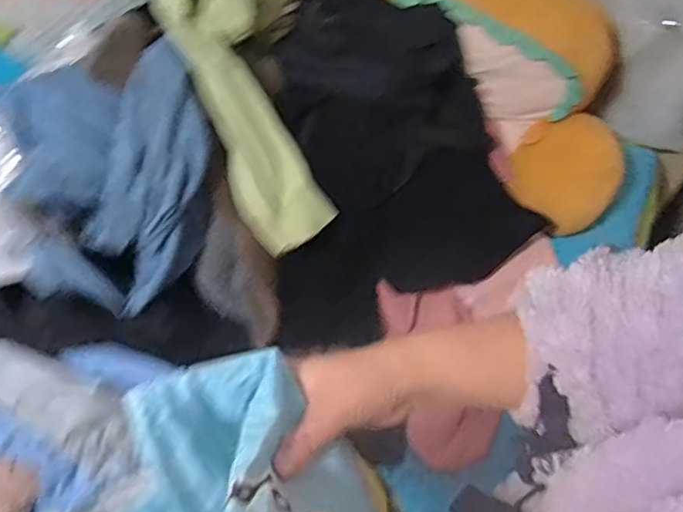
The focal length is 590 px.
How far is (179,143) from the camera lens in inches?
29.47

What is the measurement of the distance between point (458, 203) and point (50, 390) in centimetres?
59.8

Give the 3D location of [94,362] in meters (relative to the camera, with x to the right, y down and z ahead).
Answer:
(-0.323, 0.134, 0.842)

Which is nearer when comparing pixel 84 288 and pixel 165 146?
pixel 165 146

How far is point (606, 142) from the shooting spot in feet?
2.90

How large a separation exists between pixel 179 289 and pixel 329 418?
502mm

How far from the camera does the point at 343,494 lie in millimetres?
402

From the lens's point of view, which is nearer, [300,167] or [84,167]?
[84,167]

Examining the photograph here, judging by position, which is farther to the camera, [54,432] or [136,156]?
[54,432]

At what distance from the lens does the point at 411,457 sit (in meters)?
0.86

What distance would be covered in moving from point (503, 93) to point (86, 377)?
2.429 feet

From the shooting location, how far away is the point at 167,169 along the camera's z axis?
0.74 m

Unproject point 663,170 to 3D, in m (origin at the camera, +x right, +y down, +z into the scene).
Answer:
(0.628, -0.169, 1.087)

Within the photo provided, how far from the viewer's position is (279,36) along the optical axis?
0.88 m

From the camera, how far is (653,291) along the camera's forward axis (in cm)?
36.4

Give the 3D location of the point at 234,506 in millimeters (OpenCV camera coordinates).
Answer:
(-52, 123, 325)

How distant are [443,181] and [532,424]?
0.52 meters

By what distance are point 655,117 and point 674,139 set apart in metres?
0.06

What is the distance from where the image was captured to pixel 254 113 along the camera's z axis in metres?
0.80

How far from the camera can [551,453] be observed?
41.3 centimetres

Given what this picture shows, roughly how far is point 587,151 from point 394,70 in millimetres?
331
